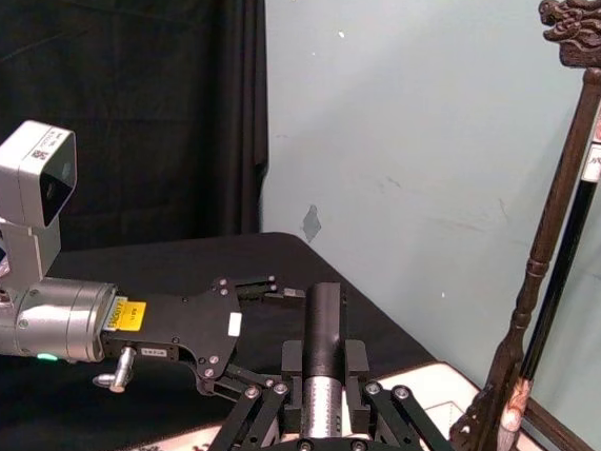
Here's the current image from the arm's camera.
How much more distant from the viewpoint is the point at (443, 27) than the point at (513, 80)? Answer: Around 0.063 m
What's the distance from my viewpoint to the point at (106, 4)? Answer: Around 0.716 m
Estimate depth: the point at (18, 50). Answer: Around 0.676 m
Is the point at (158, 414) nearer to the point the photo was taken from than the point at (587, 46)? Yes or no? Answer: No
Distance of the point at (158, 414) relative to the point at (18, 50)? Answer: Around 0.637 m
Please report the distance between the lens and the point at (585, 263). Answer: Around 0.345 m
